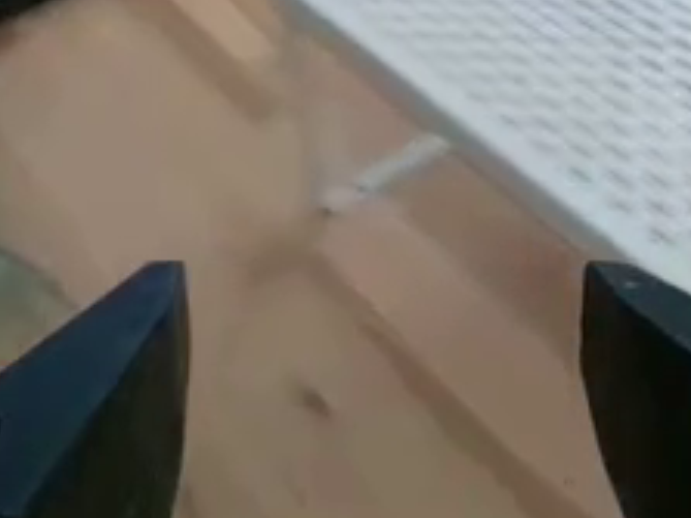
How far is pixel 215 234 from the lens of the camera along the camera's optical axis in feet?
1.633

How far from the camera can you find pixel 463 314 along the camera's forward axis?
1.476ft

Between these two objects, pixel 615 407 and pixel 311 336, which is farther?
pixel 311 336

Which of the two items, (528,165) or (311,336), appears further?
(311,336)

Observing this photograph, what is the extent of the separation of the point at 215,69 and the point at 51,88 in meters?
0.100

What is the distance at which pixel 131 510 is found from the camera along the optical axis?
0.275 feet

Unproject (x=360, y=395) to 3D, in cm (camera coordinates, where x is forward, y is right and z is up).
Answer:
(42.9, 0.6, -5.5)

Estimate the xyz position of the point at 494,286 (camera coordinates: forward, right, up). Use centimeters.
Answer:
(45.9, 6.6, -1.1)

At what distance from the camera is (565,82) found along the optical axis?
337 mm

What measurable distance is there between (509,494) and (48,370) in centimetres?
33.5

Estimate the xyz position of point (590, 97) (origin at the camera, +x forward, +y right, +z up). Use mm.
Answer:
(331, 81, 54)

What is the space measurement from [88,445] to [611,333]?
51 millimetres

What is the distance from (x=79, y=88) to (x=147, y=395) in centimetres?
53.1

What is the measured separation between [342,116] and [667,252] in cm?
28.5

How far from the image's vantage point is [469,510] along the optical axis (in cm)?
39.1

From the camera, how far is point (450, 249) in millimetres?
477

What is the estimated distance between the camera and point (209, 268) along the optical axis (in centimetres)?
48.3

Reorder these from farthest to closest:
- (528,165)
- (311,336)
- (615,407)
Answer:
(311,336) > (528,165) > (615,407)

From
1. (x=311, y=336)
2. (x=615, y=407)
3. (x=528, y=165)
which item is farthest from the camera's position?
(x=311, y=336)

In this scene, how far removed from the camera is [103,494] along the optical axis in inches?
2.98

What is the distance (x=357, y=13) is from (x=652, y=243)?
0.149 metres

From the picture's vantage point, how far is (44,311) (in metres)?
0.454
